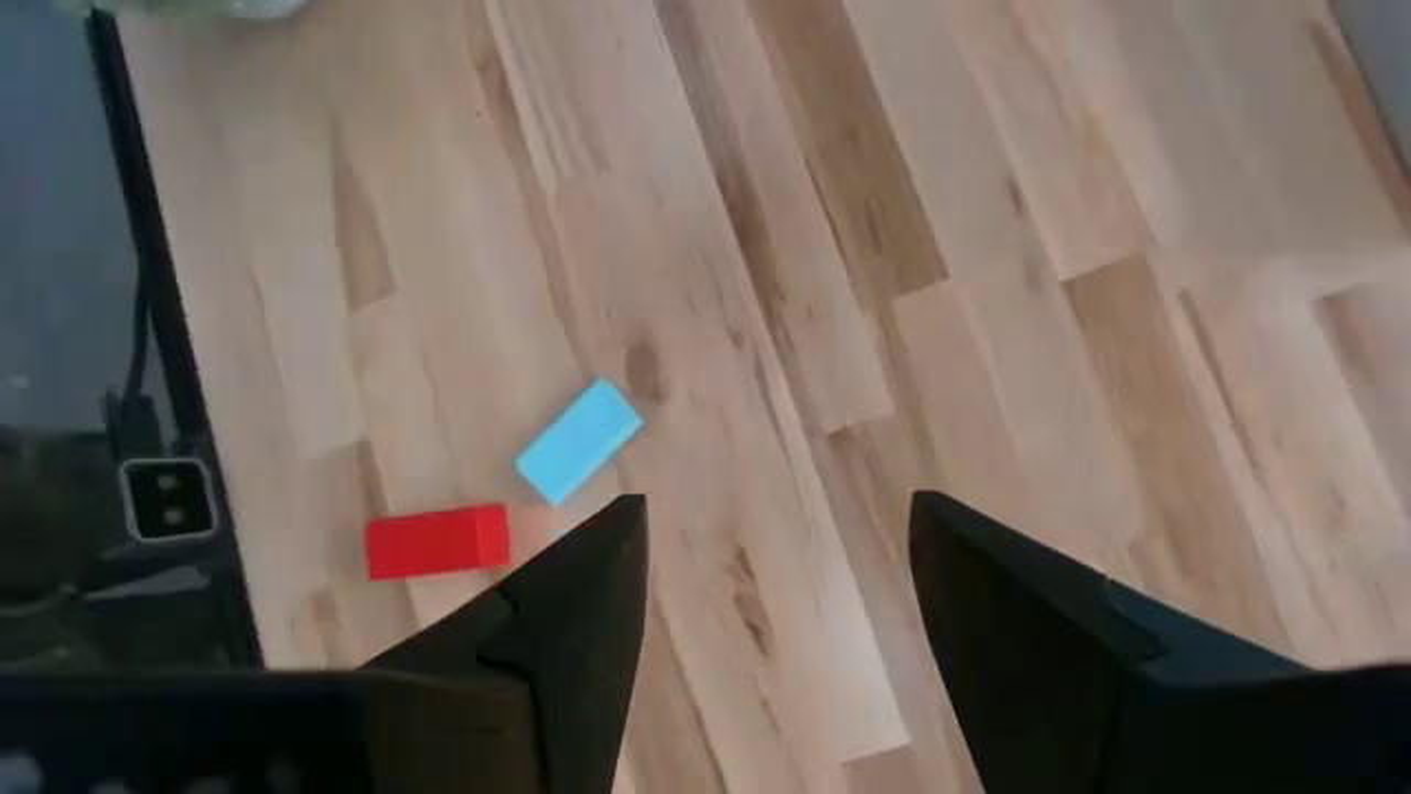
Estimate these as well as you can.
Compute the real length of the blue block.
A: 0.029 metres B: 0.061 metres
B

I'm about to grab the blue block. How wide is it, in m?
0.032 metres

